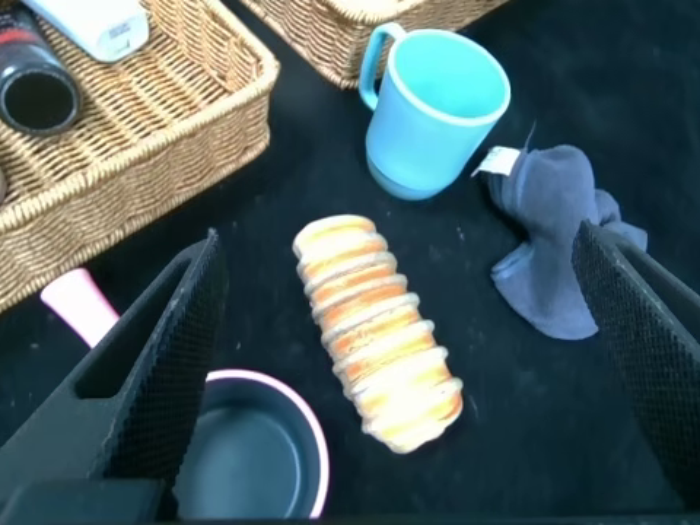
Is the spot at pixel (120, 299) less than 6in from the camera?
nope
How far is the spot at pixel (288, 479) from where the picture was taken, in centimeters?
The camera is 25.1cm from the spot at pixel (288, 479).
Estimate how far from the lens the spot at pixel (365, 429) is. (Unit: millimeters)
Close to 255mm.
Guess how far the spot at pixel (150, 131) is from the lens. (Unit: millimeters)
Its depth is about 331mm.
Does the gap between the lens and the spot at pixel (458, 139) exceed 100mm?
yep
